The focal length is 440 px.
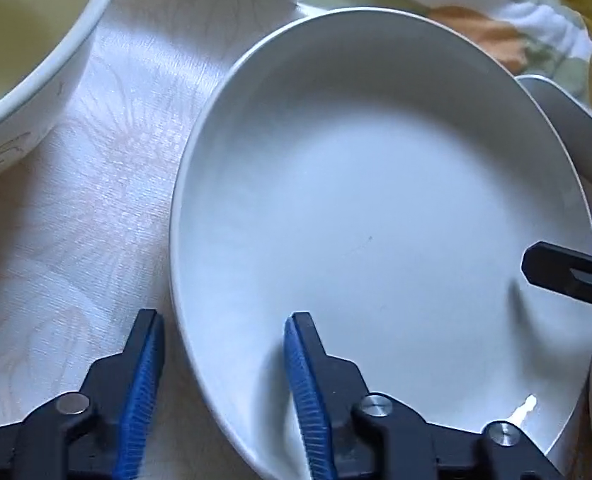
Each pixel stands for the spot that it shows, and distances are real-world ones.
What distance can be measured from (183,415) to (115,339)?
3.0 centimetres

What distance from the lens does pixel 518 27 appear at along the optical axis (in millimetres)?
497

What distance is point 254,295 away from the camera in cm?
12.2

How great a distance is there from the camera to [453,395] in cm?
14.8

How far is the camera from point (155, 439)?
0.115 meters

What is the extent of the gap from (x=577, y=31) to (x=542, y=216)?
59.8cm

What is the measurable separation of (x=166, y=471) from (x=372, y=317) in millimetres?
82

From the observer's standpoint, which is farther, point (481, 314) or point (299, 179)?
point (481, 314)

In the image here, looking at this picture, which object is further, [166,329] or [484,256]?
[484,256]

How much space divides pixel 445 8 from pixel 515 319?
0.464 meters

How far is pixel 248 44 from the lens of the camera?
150 mm

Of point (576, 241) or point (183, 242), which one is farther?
point (576, 241)

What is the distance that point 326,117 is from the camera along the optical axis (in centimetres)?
14.4

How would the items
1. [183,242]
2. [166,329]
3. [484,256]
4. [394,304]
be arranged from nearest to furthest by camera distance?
[183,242] < [166,329] < [394,304] < [484,256]

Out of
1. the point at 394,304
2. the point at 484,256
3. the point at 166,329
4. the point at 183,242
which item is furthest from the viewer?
the point at 484,256

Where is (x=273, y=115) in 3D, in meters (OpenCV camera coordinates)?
(-0.006, -0.038, 0.130)

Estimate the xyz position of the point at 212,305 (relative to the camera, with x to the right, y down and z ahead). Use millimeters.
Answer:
(-21, 17, 109)

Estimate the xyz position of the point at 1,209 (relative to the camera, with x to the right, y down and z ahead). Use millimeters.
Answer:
(-88, -8, 110)

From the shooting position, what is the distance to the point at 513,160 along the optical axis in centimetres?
17.6

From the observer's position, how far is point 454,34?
152 mm

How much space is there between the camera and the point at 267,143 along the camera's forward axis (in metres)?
0.130

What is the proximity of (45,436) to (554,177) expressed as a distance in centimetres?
20.5

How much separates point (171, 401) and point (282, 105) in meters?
0.096
